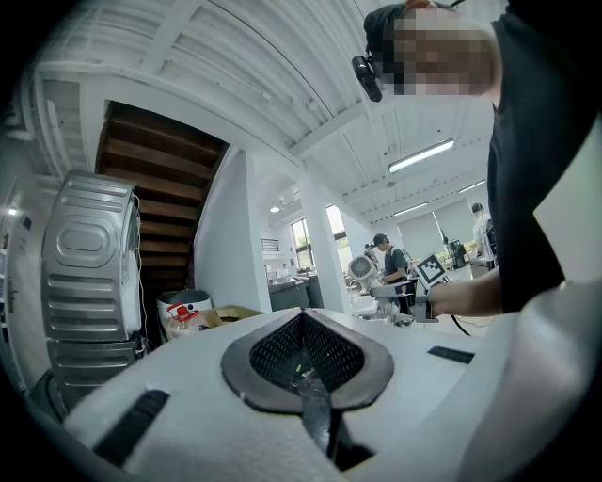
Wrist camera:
closest between the surface at (255, 271) and the surface at (416, 236) ... surface at (255, 271)
viewer distance to the surface at (186, 126) (metres) ... 0.95
the surface at (255, 271) to the surface at (416, 236) dist (metres) ... 6.12
distance from camera to the surface at (342, 206) (metres) ... 3.14
real distance the surface at (360, 309) to the surface at (376, 143) (metres) ... 2.14
measured depth of the surface at (376, 143) (metres) ... 1.54
the surface at (320, 232)–the surface at (342, 206) distance (metres) ... 1.79
